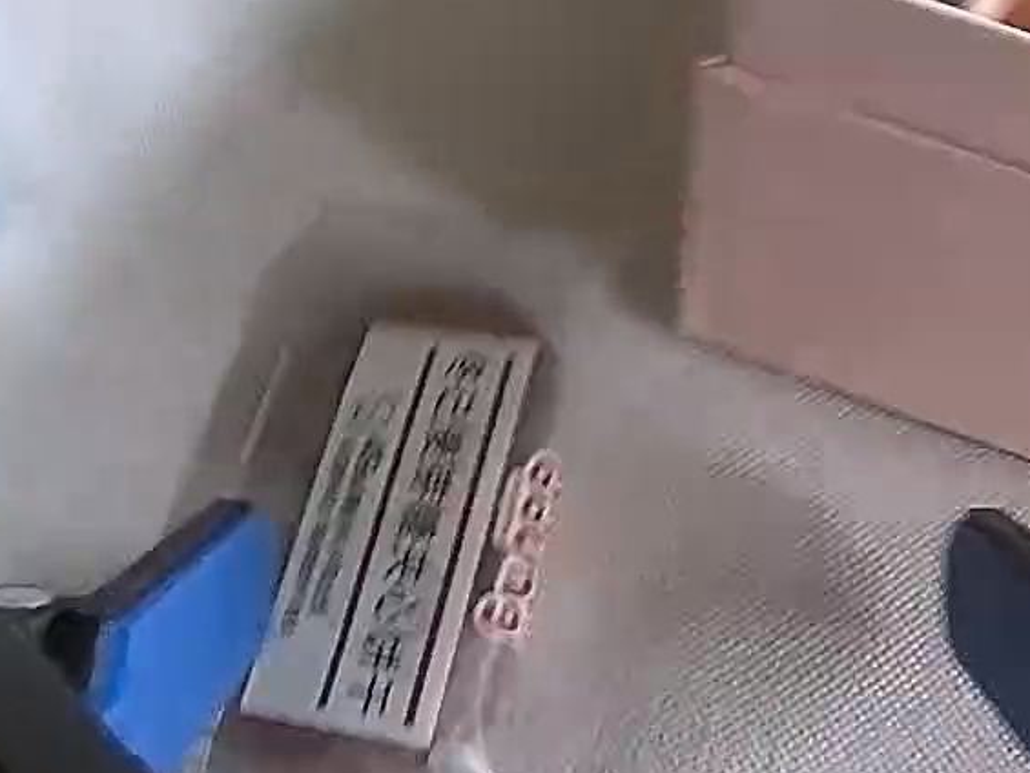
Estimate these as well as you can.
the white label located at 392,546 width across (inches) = 0.9
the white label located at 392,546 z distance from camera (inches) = 6.7
